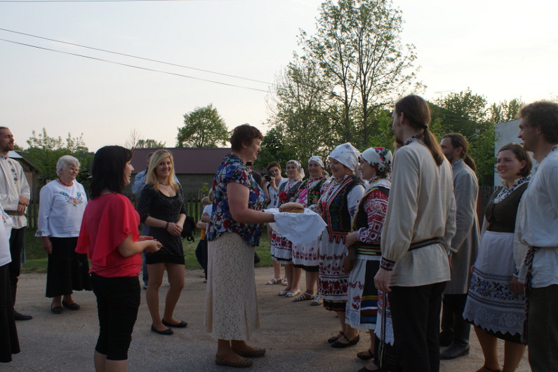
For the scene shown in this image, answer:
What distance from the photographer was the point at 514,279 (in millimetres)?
3400

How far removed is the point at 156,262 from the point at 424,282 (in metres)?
3.17

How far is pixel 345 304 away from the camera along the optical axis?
4.70m

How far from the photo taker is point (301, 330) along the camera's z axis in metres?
5.43

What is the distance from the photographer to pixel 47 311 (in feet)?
20.4

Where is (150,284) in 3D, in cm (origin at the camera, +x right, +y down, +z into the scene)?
(-141, 108, 512)

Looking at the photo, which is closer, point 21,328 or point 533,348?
point 533,348

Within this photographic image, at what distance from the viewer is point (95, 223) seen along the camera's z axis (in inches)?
127

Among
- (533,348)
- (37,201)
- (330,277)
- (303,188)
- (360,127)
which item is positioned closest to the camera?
(533,348)

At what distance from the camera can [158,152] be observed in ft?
17.5

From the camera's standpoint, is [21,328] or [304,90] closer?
[21,328]

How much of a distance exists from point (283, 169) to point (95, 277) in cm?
1956

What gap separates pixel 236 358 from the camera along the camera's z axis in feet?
13.9

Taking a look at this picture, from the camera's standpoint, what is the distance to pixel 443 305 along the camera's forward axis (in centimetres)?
523

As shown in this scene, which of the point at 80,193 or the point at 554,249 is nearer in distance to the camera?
the point at 554,249

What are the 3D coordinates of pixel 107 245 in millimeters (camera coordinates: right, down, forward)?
(-1161, 405, 3160)

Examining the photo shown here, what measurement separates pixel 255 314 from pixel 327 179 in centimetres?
301

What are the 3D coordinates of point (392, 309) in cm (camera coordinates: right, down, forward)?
(74, 81, 305)

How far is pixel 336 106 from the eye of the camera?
2522 centimetres

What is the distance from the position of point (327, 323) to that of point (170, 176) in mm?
2598

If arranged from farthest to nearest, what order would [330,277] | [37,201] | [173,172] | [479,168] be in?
1. [479,168]
2. [37,201]
3. [173,172]
4. [330,277]

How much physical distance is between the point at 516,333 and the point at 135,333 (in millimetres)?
3838

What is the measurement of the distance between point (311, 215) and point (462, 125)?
5448 cm
